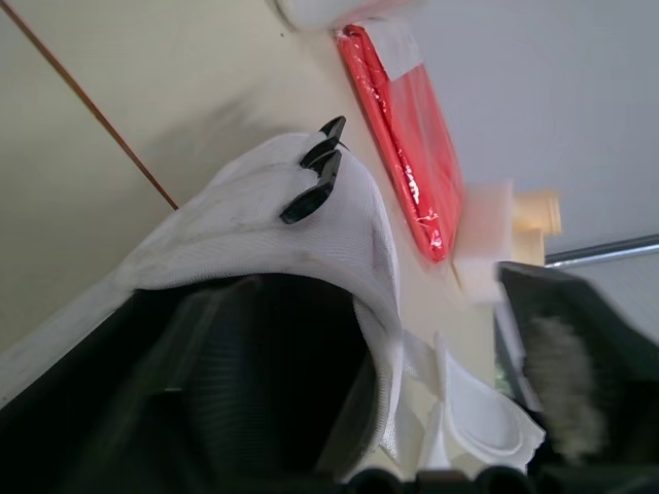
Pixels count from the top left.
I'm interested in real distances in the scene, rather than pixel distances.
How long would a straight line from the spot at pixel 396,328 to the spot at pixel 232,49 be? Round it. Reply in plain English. Taking depth into account, the spot at pixel 396,328 and the spot at pixel 232,49 are 16 centimetres apart.
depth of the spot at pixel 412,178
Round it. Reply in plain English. The estimated depth of the spot at pixel 412,178 from the camera is 35 centimetres.
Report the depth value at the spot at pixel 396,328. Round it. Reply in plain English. The spot at pixel 396,328 is at a depth of 10 centimetres.
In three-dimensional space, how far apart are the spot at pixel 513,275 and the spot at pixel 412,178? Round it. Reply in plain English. The spot at pixel 513,275 and the spot at pixel 412,178 sit about 27 centimetres from each other.
